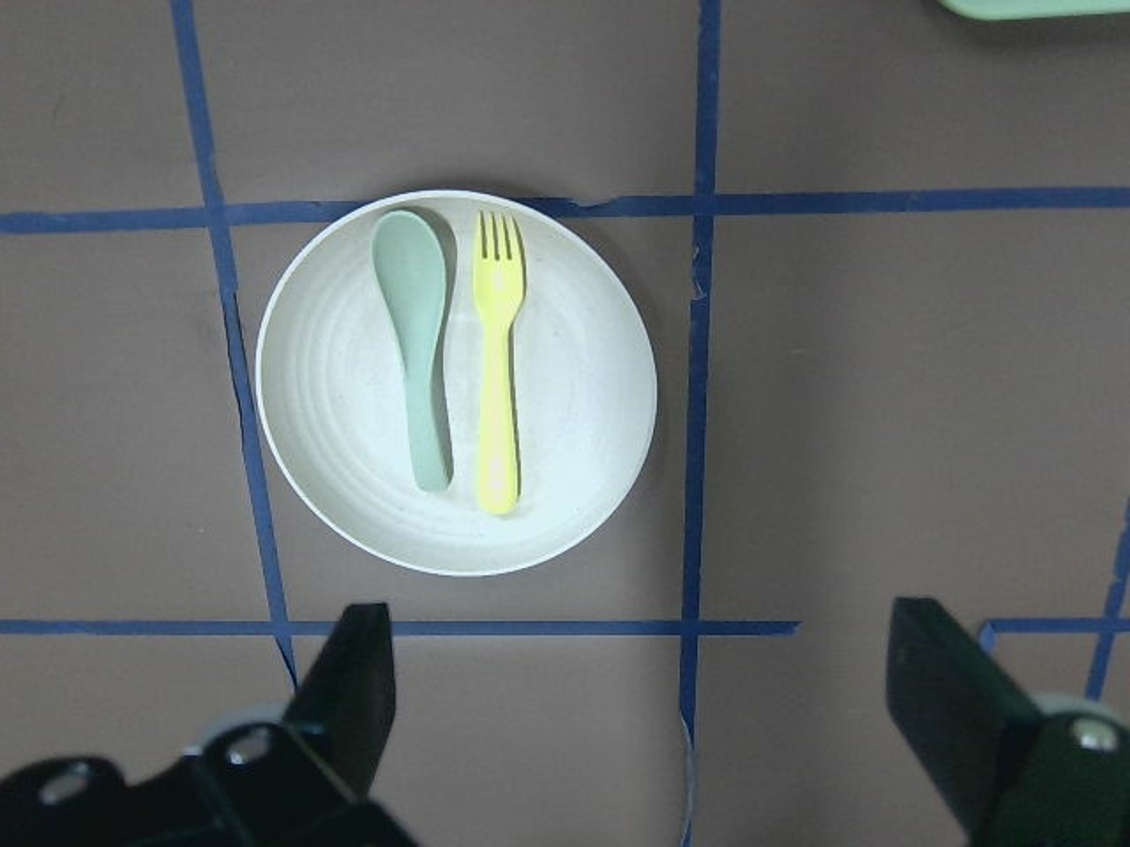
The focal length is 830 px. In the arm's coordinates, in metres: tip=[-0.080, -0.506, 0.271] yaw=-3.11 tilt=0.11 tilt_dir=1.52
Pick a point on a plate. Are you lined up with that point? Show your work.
Plate: at (327, 357)
Where the gripper would land: (617, 331)
Offset right in the picture ≈ -0.149 m
Offset up in the picture ≈ -0.011 m
Picture right, in the arm's axes = (cos(yaw), sin(yaw)) = (cos(-3.11), sin(-3.11)) = (-1.000, -0.032)
Picture up, in the arm's axes = (-sin(yaw), cos(yaw)) = (0.032, -1.000)
Move = offset right × picture right + offset up × picture up = -0.149 × (-1.000, -0.032) + (-0.011) × (0.032, -1.000) = (0.149, 0.016) m
Goal = tip + move = (-0.080, -0.506) + (0.149, 0.016) = (0.069, -0.490) m
Length of the move = √(0.149² + 0.016²) = 0.150 m
Lined up (within 0.02 m)? 0.150 ≥ 0.02, so no
